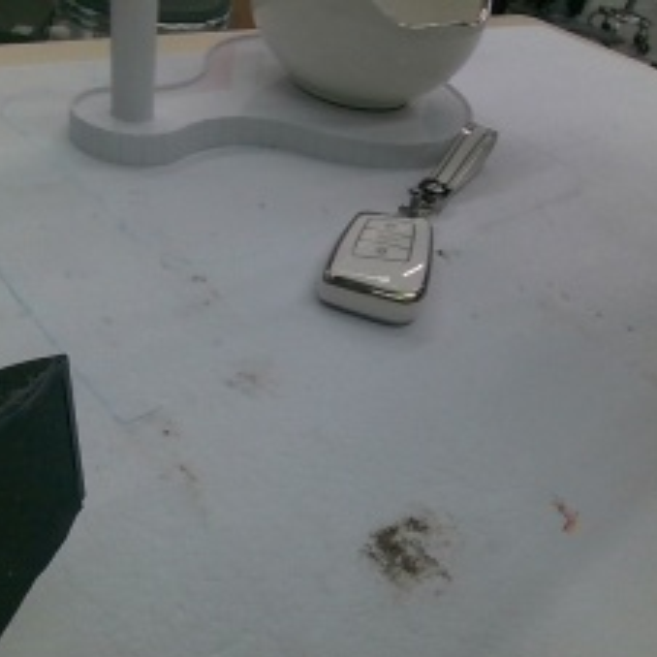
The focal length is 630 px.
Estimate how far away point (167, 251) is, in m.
0.248
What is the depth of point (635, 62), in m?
0.669
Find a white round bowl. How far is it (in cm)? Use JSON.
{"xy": [367, 50], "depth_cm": 31.7}
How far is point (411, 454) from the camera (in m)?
0.194
